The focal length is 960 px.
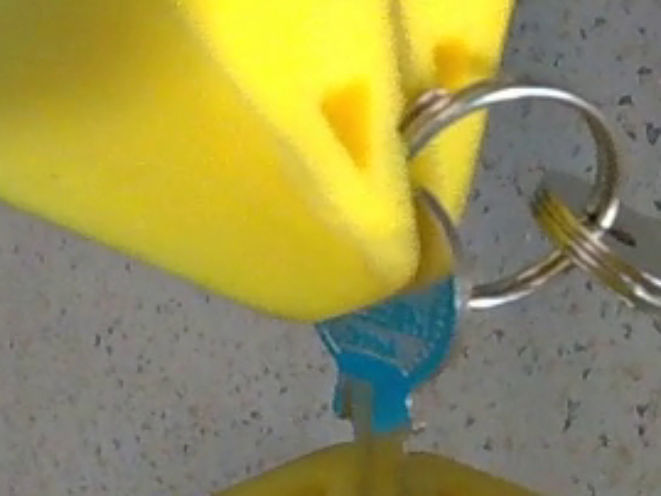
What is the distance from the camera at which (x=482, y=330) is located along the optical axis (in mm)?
217

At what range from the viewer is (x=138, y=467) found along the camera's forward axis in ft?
1.03

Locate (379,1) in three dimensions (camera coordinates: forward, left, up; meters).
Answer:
(0.061, -0.003, 0.016)

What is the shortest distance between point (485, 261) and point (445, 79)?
0.15 meters

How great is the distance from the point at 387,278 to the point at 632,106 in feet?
0.47

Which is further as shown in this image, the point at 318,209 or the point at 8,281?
the point at 8,281

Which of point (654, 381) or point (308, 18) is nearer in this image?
point (308, 18)

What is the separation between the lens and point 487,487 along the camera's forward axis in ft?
0.27

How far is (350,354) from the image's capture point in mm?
80

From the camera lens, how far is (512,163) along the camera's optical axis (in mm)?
216

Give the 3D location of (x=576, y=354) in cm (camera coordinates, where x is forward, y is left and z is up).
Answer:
(19.8, -5.1, -2.2)

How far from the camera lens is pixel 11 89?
0.189 feet

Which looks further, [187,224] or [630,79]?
[630,79]

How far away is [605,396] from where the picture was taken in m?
0.19

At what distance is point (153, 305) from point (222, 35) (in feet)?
0.90

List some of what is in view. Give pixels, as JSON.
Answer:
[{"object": "ring", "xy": [568, 227]}]

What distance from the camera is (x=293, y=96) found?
56 millimetres

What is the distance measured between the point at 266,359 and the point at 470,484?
192 mm
